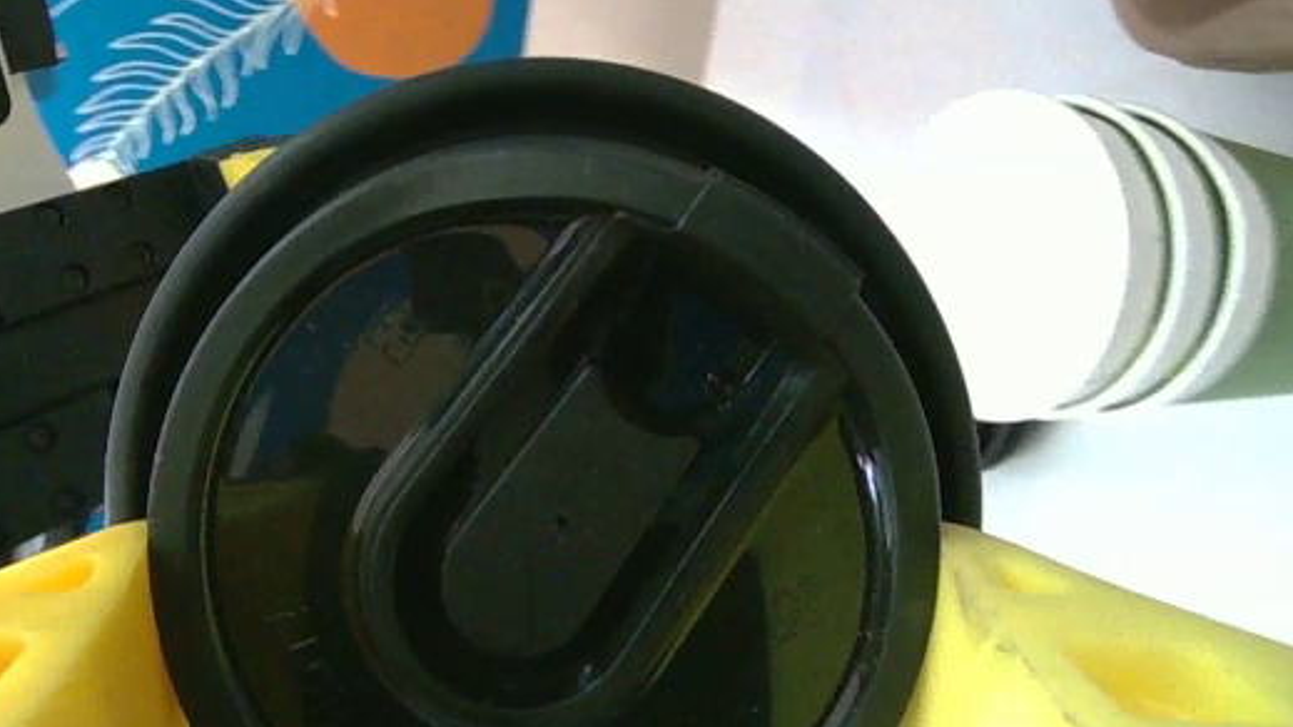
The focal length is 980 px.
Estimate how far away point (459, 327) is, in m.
0.086
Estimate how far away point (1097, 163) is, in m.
0.229
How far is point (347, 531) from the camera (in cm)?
8.6
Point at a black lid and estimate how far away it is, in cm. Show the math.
Location: (556, 476)
Edge pixels: (115, 446), (972, 446)
Apparent span = 972 - 115 = 857 px
True span: about 8.0 cm
Distance from the camera = focal length * true span / apparent span = 980 * 8.0 / 857 = 9.1 cm
